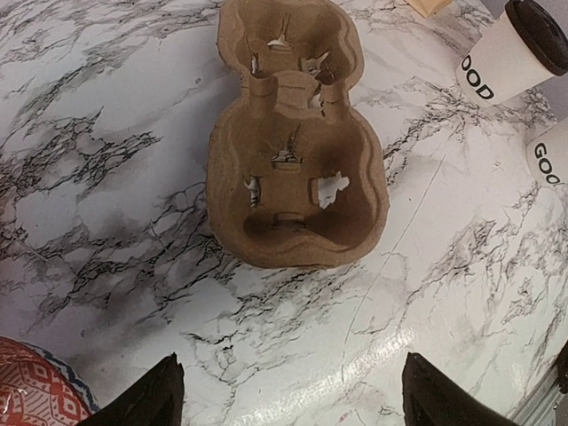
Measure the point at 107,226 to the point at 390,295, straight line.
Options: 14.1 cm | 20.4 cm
20.4 cm
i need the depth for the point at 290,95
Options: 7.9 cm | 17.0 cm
17.0 cm
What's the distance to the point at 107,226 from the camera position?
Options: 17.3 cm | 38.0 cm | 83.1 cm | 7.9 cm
17.3 cm
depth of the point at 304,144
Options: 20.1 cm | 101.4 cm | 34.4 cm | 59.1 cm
20.1 cm
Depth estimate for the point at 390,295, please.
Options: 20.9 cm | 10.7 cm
20.9 cm
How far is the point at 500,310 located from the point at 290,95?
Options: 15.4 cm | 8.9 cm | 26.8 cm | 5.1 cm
26.8 cm
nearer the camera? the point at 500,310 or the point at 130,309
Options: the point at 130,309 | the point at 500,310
the point at 130,309
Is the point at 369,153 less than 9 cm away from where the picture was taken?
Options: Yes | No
No
